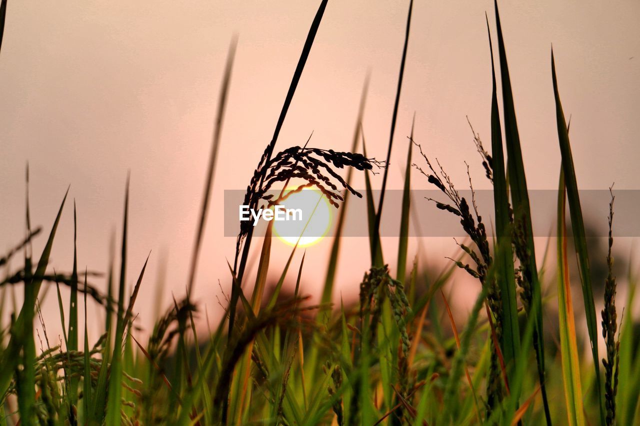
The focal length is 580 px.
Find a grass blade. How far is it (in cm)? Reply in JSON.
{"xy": [502, 235], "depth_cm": 46.5}
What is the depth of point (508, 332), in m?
0.483
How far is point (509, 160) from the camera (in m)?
0.519
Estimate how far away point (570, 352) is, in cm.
57.4
